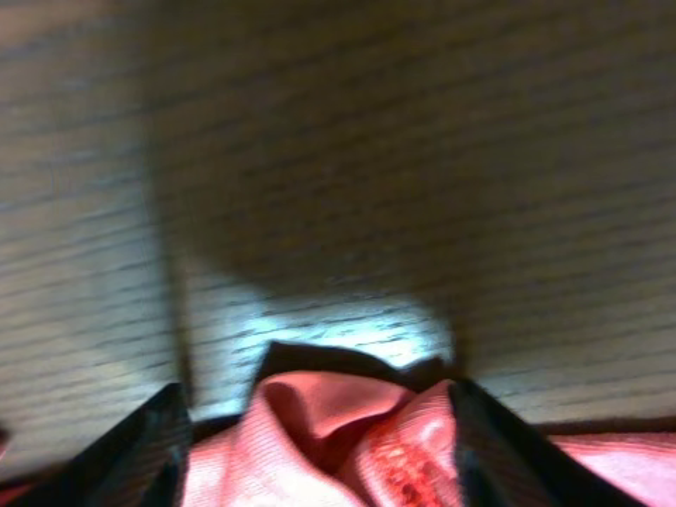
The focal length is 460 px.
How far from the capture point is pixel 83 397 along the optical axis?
0.321 feet

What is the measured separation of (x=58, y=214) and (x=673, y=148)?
0.109 meters

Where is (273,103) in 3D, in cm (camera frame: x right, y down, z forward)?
(-1.1, -2.5, 7.5)

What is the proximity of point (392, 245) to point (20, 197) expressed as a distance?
0.226 feet

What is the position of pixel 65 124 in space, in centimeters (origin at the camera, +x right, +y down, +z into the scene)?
(-4.7, -2.2, 7.6)

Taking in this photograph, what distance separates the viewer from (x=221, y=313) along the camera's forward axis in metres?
0.090

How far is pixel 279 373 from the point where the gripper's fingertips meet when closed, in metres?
0.012

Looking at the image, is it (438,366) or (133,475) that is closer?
(133,475)

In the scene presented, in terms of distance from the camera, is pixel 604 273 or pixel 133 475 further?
pixel 604 273

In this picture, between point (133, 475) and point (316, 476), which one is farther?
point (316, 476)

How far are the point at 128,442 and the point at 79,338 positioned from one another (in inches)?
1.39

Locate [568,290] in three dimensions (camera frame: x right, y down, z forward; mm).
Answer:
(44, 7, 89)

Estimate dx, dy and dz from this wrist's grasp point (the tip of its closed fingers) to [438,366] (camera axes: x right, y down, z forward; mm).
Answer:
(25, -11, 0)

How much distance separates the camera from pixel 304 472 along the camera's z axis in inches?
3.41

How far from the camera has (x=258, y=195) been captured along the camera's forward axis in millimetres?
81

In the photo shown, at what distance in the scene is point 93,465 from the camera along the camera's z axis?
60mm

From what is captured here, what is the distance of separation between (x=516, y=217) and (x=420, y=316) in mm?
26

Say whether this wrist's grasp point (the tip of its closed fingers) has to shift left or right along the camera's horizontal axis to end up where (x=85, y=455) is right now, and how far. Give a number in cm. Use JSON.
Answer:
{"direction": "left", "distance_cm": 3.1}

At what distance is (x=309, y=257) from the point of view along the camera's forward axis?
8.5cm

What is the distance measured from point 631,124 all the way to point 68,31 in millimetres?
93

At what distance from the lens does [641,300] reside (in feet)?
0.294

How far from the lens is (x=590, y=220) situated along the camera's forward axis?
8.3cm

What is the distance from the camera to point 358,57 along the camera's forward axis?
72 mm

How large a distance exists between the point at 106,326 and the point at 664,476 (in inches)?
4.76
